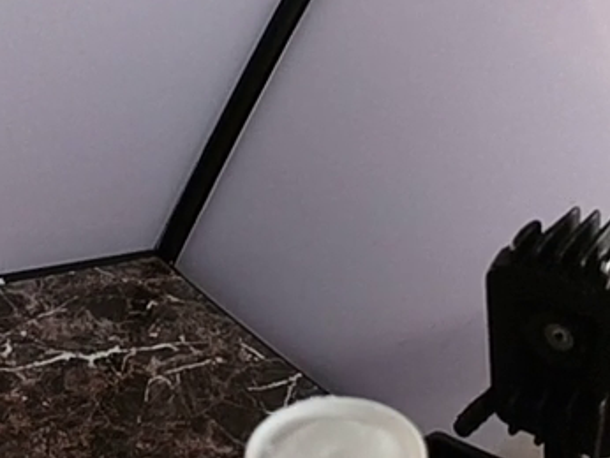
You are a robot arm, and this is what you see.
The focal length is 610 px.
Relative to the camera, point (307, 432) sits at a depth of 0.071 metres.
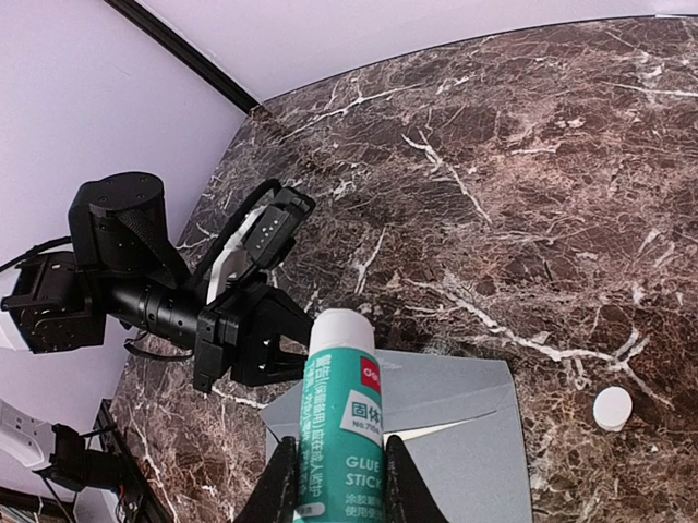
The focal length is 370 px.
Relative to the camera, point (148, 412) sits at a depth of 0.489 metres.
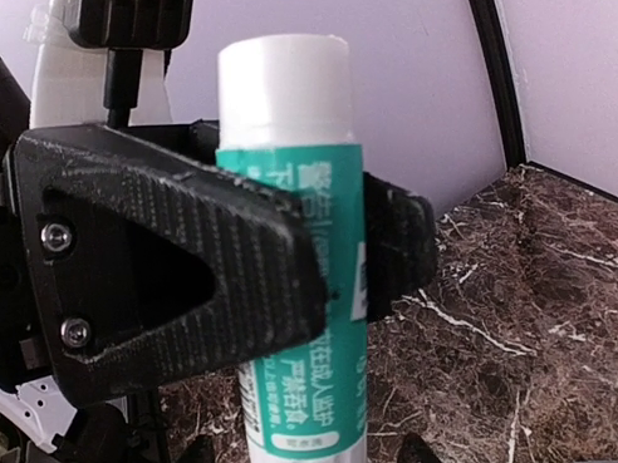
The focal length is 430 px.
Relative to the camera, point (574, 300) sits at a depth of 0.431 metres.
